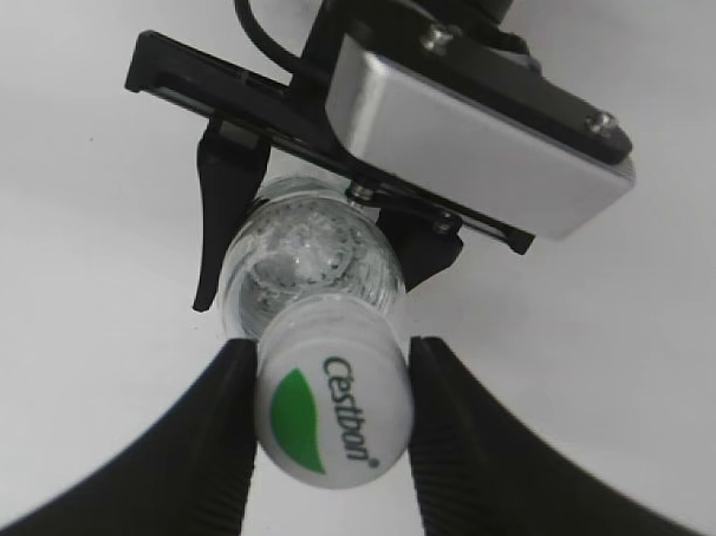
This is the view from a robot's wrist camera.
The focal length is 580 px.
finger-to-white cap at x=333, y=402 gap: 1.6 cm.
